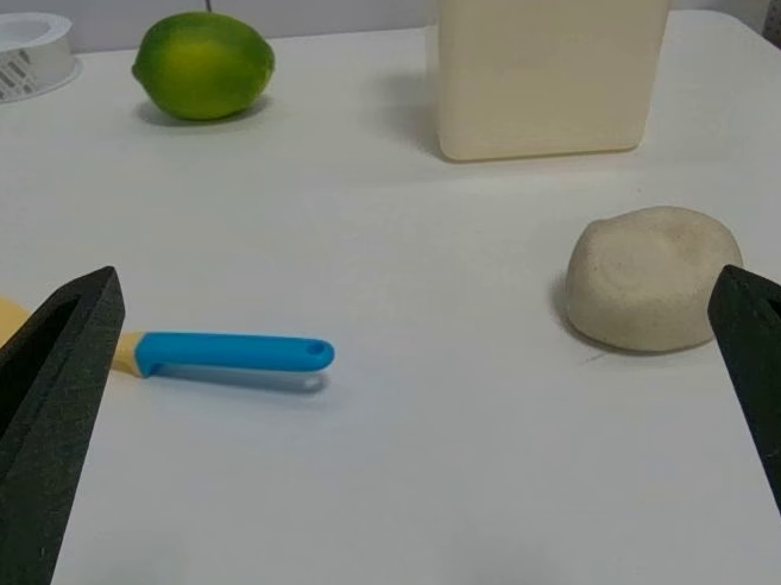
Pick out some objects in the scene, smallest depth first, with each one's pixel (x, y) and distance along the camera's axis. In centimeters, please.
beige round stone: [642, 280]; 27.0 cm
green lime: [199, 65]; 45.2 cm

